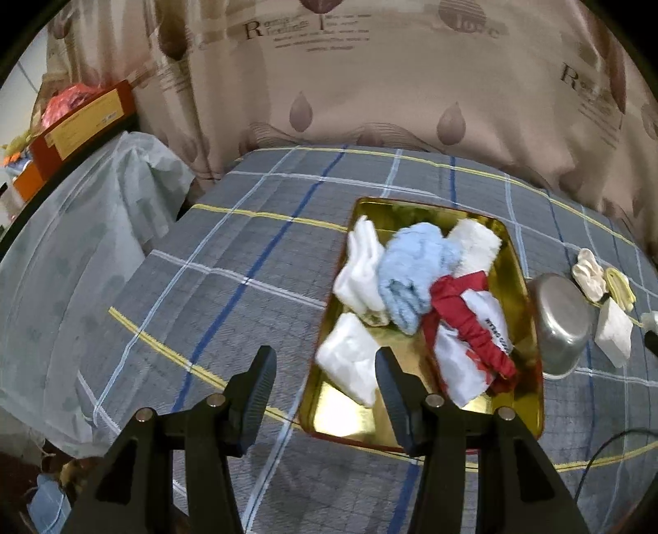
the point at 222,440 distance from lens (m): 0.06
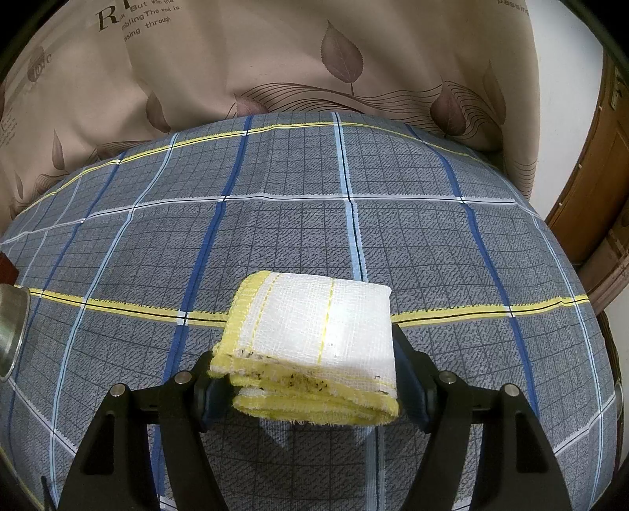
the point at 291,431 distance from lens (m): 0.09
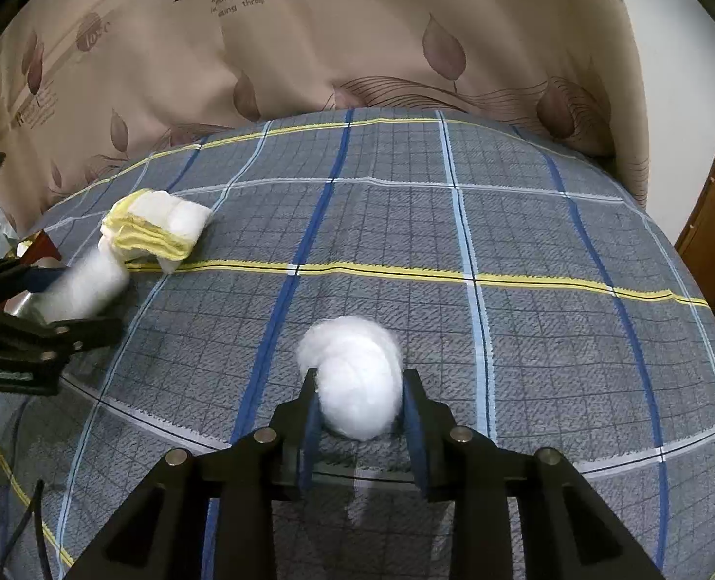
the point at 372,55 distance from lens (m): 0.28
